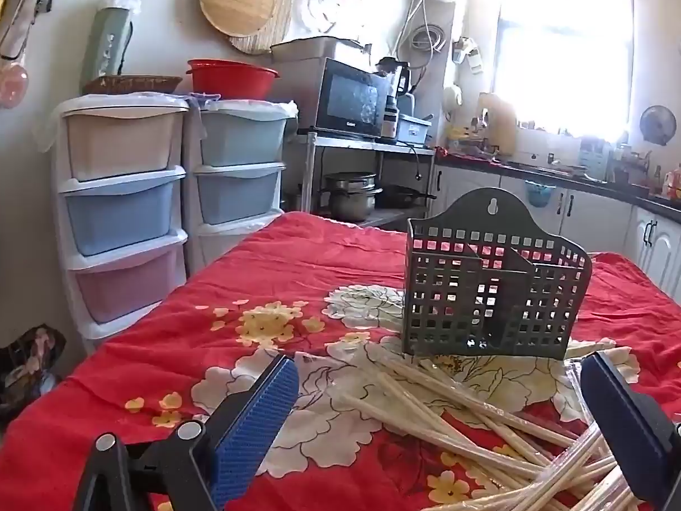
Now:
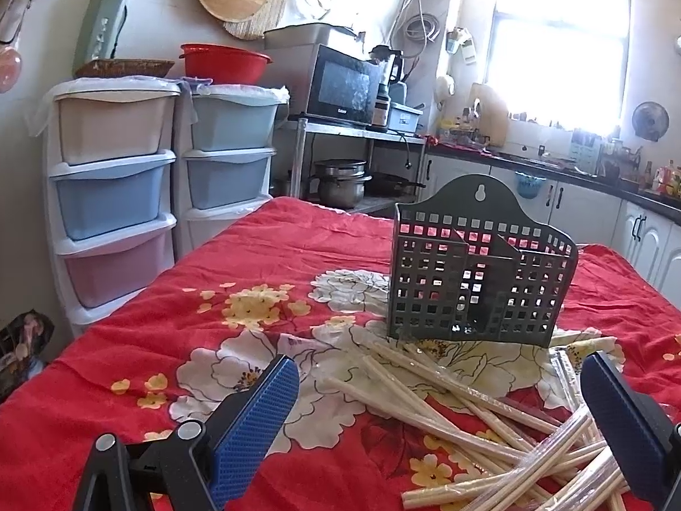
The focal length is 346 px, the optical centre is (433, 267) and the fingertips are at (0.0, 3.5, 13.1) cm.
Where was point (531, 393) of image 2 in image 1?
[547, 406]
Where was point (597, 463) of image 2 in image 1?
[614, 476]
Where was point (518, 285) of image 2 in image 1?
[532, 298]
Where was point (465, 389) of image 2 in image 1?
[481, 404]
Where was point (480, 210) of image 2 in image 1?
[492, 223]
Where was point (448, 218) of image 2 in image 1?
[460, 233]
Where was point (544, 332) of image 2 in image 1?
[559, 344]
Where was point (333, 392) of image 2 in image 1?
[349, 410]
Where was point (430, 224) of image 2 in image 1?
[443, 239]
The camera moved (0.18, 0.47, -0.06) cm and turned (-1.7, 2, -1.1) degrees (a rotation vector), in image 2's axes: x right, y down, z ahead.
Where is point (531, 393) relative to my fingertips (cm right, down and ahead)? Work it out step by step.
Match in image 1: (547, 406)
Lens distortion: too large to triangulate
Depth by eye ≈ 26.8 cm
Right of the camera ≈ 8.2 cm
Down from the camera ≈ 10.6 cm
Offset = (right, down, depth) − fingertips = (8.2, 10.6, 26.8) − (0.0, 3.5, 13.1) = (8.2, 7.1, 13.7) cm
Would closing now pinch that exact spot? no
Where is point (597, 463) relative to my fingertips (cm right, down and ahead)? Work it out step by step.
Match in image 1: (614, 476)
Lens distortion: too large to triangulate
Depth by eye ≈ 18.2 cm
Right of the camera ≈ 10.8 cm
Down from the camera ≈ 13.0 cm
Offset = (right, down, depth) − fingertips = (10.8, 13.0, 18.2) − (0.0, 3.5, 13.1) = (10.8, 9.5, 5.1) cm
Would closing now pinch that exact spot? no
